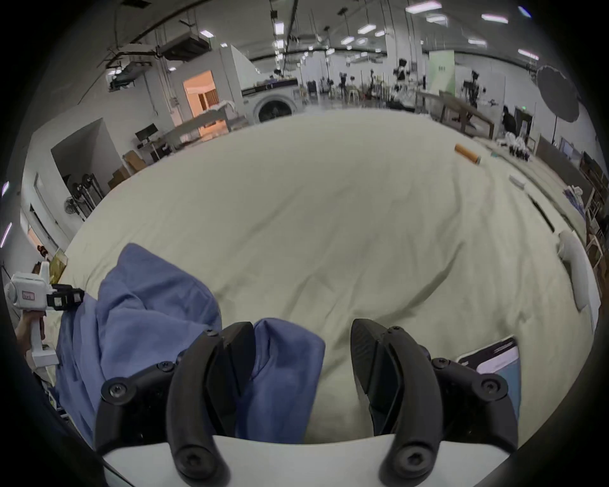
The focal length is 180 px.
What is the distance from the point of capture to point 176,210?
0.851ft

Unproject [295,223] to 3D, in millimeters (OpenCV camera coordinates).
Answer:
(-10, -22, 186)

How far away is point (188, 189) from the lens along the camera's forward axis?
30.8 centimetres

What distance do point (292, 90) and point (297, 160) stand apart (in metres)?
1.770

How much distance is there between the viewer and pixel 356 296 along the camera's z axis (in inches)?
4.86

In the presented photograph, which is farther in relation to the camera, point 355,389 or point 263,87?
point 263,87

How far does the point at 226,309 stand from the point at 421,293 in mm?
155

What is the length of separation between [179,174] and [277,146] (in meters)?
0.292

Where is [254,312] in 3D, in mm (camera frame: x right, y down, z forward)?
(-38, 52, 127)

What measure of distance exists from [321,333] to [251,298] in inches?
2.43

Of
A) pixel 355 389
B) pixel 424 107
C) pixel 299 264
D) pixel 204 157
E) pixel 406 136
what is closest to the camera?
pixel 355 389

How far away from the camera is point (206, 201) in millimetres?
255

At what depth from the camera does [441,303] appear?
10.4 cm

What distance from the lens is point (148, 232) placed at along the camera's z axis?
235mm

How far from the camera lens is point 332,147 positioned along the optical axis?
32.2 centimetres

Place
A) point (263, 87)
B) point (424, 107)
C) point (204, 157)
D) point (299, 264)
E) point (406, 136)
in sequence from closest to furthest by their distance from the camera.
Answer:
point (299, 264) → point (406, 136) → point (204, 157) → point (263, 87) → point (424, 107)

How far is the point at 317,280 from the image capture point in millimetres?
138

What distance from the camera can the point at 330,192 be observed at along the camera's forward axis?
8.38 inches

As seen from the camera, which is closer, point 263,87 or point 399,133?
point 399,133

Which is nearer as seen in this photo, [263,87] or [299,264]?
[299,264]

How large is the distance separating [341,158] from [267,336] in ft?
0.924

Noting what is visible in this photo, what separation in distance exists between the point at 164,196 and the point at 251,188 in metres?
0.256

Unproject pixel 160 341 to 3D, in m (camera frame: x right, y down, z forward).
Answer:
(-0.173, 0.118, 0.149)
